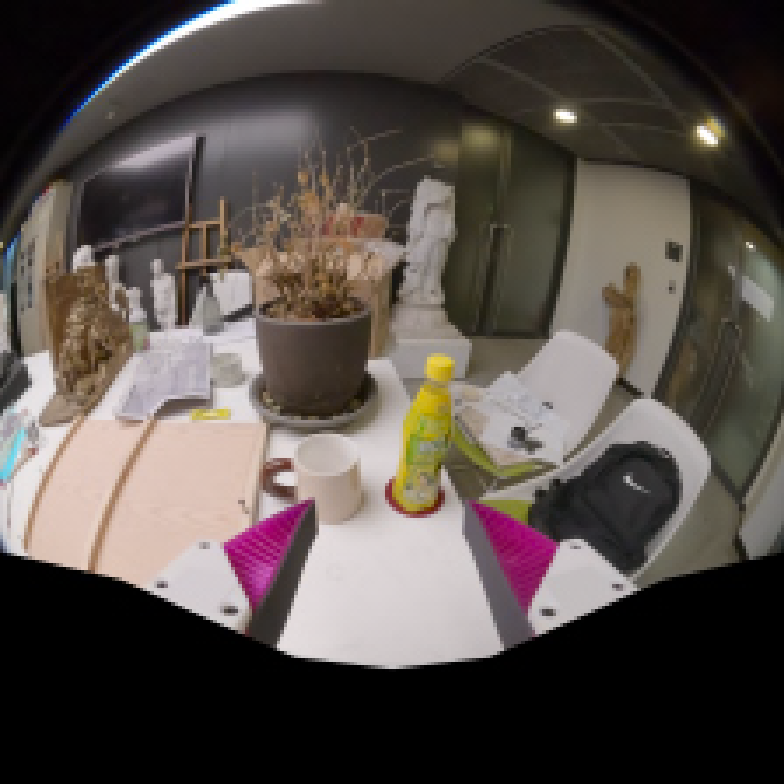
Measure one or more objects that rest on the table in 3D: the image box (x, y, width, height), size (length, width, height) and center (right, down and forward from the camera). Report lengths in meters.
white mug: [262, 434, 98, 88]; [0.124, 0.088, 0.093]; [-0.105, 0.120, 0.397] m

